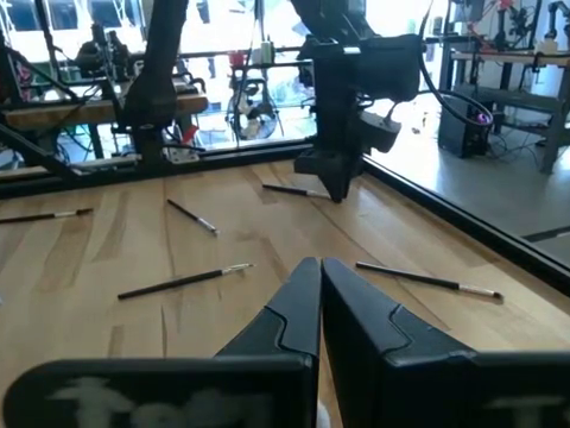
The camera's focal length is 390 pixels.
How far would the fingers have to move in a straight line to touch the silver ferrule located at (245, 266) (mm)? A rough figure will do. Just the number.
Answer:
322
